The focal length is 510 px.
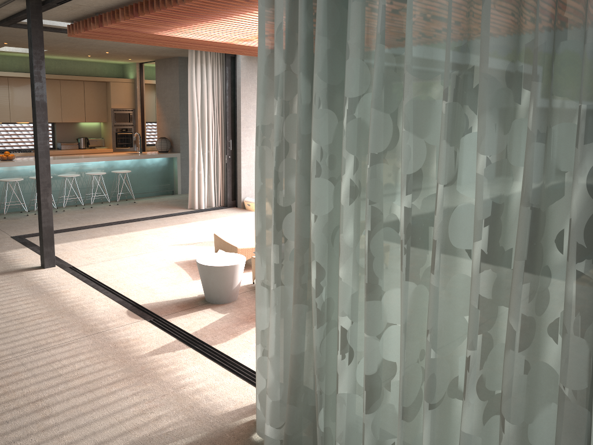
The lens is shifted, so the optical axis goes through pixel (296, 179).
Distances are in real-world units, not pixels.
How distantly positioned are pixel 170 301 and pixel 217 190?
4974 mm

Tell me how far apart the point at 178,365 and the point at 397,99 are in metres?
2.55

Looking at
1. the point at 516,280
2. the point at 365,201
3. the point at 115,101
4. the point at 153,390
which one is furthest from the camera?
the point at 115,101

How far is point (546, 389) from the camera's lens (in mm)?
1758

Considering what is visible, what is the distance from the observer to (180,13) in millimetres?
5176

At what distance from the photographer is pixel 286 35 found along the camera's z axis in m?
2.43

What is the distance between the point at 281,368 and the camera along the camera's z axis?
260 centimetres

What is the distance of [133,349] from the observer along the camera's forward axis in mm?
3841

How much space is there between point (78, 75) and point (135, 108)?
148cm

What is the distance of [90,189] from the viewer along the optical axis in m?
9.78

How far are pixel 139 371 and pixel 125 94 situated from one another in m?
9.84

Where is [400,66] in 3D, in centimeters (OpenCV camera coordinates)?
(42, -45, 205)

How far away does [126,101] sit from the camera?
12282mm

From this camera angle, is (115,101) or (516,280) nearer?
(516,280)

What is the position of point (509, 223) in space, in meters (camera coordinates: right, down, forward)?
(0.75, 0.16, 1.80)

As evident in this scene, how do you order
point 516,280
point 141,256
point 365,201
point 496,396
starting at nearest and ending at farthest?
1. point 516,280
2. point 496,396
3. point 365,201
4. point 141,256

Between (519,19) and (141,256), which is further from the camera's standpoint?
(141,256)

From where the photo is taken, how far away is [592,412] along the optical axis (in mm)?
1572

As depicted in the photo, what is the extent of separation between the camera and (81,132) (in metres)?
12.2

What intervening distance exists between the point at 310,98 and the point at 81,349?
277cm

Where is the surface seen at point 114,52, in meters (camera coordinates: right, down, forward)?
(-3.62, -2.53, 10.19)

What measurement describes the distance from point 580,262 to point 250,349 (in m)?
2.84

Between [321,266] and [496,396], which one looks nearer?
[496,396]
